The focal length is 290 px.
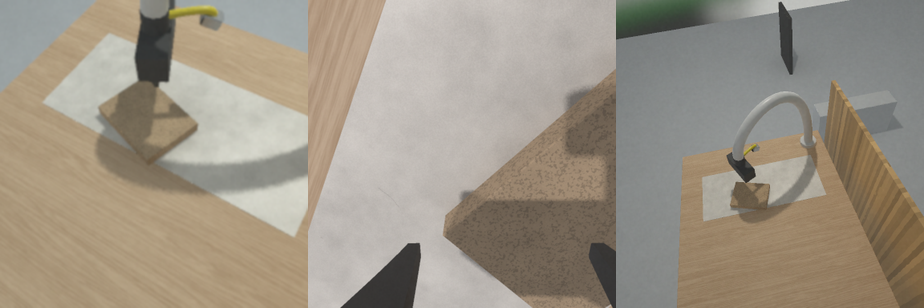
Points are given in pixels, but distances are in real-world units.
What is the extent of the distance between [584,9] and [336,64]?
0.501 feet

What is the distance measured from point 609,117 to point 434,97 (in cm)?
10.5

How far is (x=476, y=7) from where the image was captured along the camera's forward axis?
0.167 m

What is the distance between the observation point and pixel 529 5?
6.53 inches

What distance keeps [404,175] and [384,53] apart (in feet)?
0.276

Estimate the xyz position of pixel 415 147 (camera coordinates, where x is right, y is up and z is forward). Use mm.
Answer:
(-32, 5, 202)

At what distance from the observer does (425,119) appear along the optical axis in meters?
0.194

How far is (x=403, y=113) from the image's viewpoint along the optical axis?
0.193m

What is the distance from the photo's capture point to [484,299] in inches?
10.02

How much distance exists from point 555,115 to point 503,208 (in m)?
0.070

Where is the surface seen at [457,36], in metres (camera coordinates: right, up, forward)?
(-0.003, 0.070, 0.174)

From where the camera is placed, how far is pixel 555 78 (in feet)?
0.594

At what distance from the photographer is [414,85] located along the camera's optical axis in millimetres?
185

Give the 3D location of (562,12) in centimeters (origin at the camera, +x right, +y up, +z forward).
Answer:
(5.8, 8.1, 16.7)

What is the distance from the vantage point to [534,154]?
17.9 cm

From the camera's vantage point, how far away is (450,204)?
0.218 m
